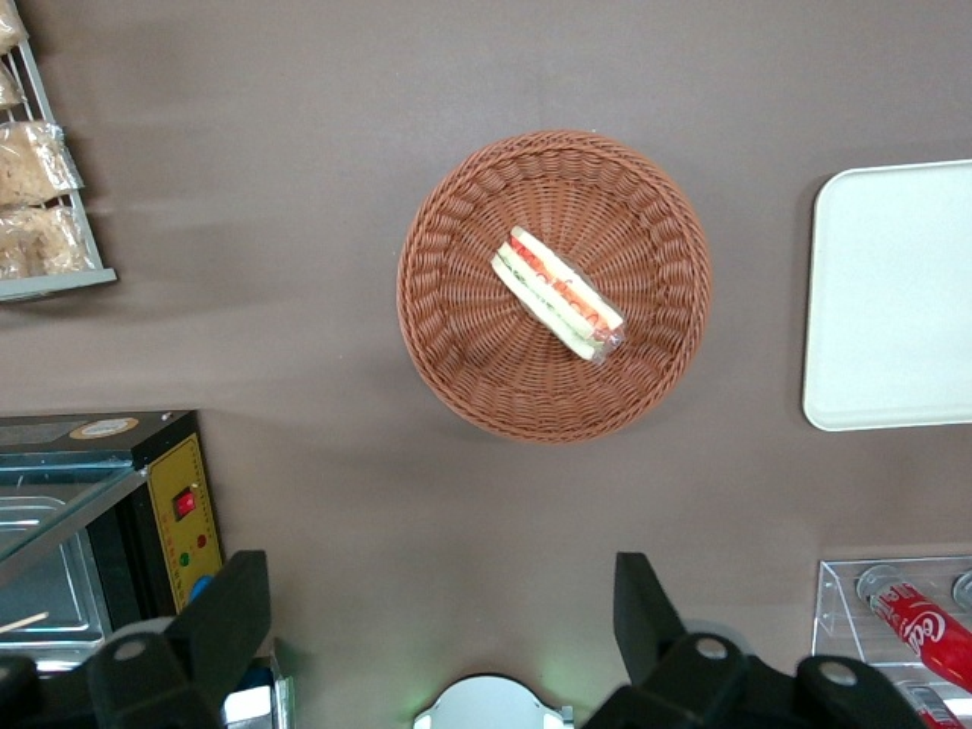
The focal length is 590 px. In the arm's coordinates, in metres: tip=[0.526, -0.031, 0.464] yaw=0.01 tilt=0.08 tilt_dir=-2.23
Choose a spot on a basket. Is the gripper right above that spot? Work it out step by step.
Basket: at (456, 381)
Where the gripper would land: (497, 323)
Offset right in the picture ≈ -0.042 m
Offset up in the picture ≈ -0.056 m
Picture right, in the arm's axes = (cos(yaw), sin(yaw)) = (cos(0.01), sin(0.01)) = (1.000, 0.010)
Picture up, in the arm's axes = (-sin(yaw), cos(yaw)) = (-0.010, 1.000)
Move = offset right × picture right + offset up × picture up = -0.042 × (1.000, 0.010) + (-0.056) × (-0.010, 1.000) = (-0.041, -0.056) m
Goal = tip + move = (0.526, -0.031) + (-0.041, -0.056) = (0.485, -0.087) m
Length of the move = √((-0.041)² + (-0.056)²) = 0.069 m
Lined up (within 0.02 m)? 0.069 ≥ 0.02, so no
